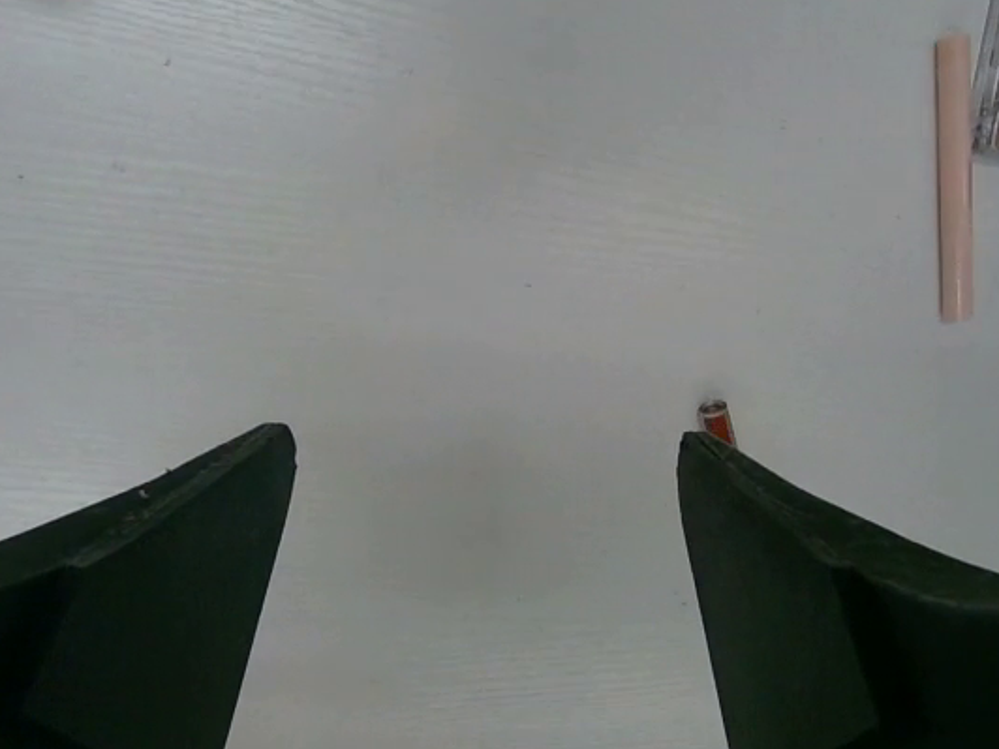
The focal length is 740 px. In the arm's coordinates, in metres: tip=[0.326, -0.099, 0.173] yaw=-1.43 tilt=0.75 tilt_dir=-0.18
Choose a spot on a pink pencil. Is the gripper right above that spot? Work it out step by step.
Pink pencil: at (951, 179)
Going straight down, the gripper lands at: (390, 336)
Error right in the picture: about 0.254 m
Error up in the picture: about 0.065 m
Picture right, in the arm's axes = (cos(yaw), sin(yaw)) = (cos(-1.43), sin(-1.43)) = (0.140, -0.990)
Picture up, in the arm's axes = (-sin(yaw), cos(yaw)) = (0.990, 0.140)
Move = error right * picture right + error up * picture up = 0.254 * (0.140, -0.990) + 0.065 * (0.990, 0.140) = (0.100, -0.242) m
New position = tip + move = (0.326, -0.099) + (0.100, -0.242) = (0.426, -0.341) m
Length of the move = sqrt(0.100^2 + (-0.242)^2) = 0.262 m
Lined up (within 0.02 m)? 0.262 >= 0.02, so no
